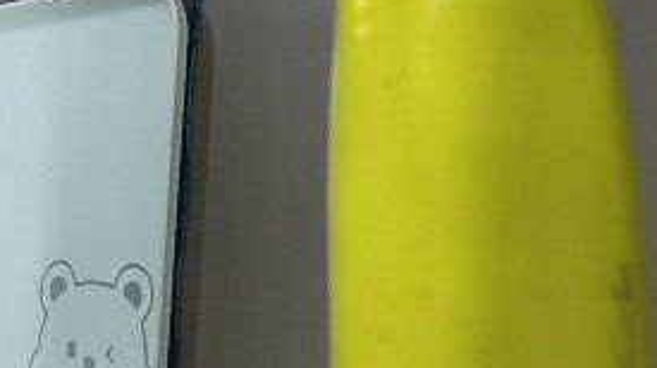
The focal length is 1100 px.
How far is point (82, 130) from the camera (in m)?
0.640
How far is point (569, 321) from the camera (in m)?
0.129
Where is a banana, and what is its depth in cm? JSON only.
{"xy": [493, 362], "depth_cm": 12.7}
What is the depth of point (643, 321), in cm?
13.5
